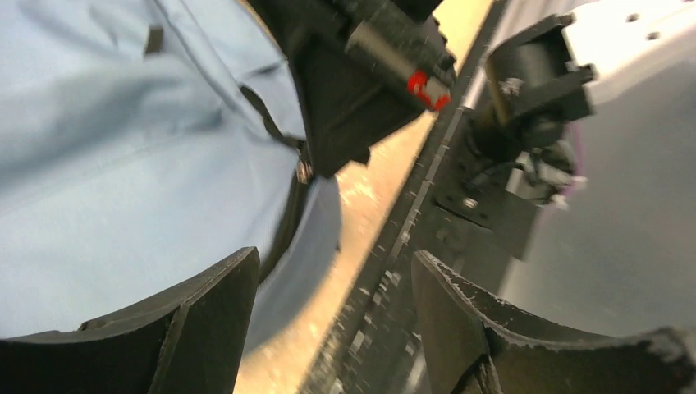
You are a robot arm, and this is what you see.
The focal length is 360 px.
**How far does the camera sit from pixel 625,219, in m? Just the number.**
0.399

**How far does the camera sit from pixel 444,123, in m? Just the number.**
0.417

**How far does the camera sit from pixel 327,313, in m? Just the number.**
0.341

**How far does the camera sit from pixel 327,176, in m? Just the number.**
0.207

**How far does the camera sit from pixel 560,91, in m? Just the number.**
0.263

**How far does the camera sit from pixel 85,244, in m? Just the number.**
0.238

